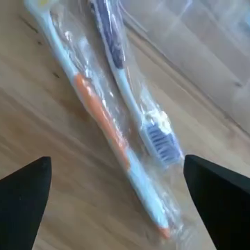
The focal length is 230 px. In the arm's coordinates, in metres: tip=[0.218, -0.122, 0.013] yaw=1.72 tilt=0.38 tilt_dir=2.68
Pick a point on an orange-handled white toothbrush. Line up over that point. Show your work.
Orange-handled white toothbrush: pixel (111, 128)
Spot straight below the gripper: (108, 152)
Offset right in the picture ≈ 0.001 m
Offset up in the picture ≈ 0.015 m
Picture right, in the arm's axes = (cos(yaw), sin(yaw)) = (cos(1.72), sin(1.72)) = (-0.149, 0.989)
Picture up, in the arm's axes = (-sin(yaw), cos(yaw)) = (-0.989, -0.149)
Move = offset right · picture right + offset up · picture up = 0.001 · (-0.149, 0.989) + 0.015 · (-0.989, -0.149) = (-0.015, -0.001) m
New position = tip + move = (0.218, -0.122) + (-0.015, -0.001) = (0.203, -0.123) m
Distance to move = √((-0.015)² + (-0.001)²) = 0.015 m
Already lined up (within 0.02 m)? 0.015 < 0.02, so yes
